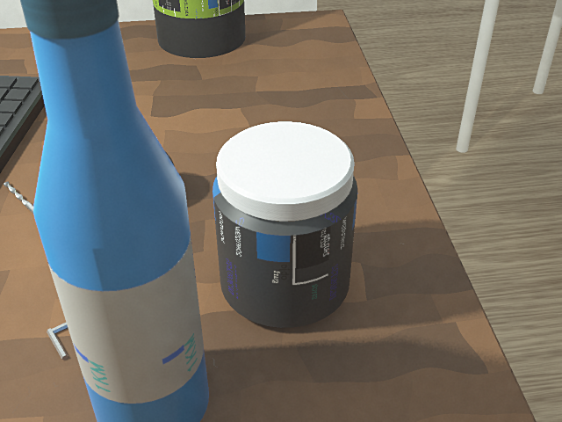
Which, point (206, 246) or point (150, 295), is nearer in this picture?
point (150, 295)

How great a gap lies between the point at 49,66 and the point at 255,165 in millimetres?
152

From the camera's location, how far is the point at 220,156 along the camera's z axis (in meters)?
0.37

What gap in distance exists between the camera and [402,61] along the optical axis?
2019 mm

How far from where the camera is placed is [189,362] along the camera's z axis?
1.052 ft

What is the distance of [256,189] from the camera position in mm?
346

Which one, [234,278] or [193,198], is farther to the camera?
[193,198]

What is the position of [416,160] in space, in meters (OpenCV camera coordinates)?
(0.324, -0.121, 1.641)

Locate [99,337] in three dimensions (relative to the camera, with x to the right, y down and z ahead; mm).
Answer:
(-76, 53, 288)

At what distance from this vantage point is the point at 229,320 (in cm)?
40.7

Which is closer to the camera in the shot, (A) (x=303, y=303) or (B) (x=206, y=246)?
(A) (x=303, y=303)

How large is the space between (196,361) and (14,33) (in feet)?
1.65

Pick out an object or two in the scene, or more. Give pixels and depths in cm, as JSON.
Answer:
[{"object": "bottle", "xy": [114, 223], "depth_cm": 25.2}]

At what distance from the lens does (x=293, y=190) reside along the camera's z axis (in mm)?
345

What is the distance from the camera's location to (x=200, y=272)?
0.44 meters

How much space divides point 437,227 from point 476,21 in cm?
193.2

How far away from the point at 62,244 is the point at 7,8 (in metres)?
0.76

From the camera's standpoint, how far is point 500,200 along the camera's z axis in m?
1.53
